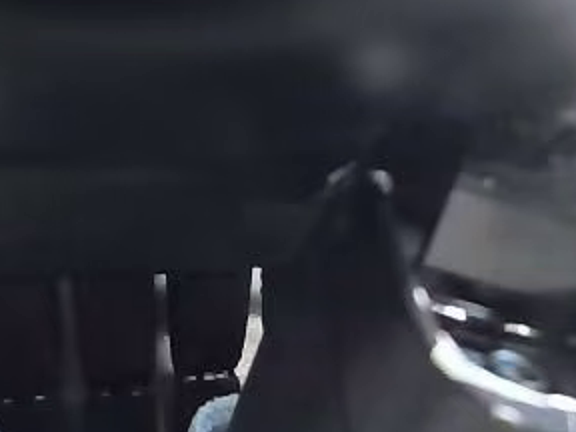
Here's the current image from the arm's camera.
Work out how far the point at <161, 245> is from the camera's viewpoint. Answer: 3 inches
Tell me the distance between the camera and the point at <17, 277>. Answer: 3 inches
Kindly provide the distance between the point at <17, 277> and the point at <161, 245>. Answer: 1 inch
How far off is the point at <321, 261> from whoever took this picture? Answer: 3 inches
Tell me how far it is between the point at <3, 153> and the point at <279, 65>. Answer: 1 inch
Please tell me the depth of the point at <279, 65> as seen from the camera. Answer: 2 inches
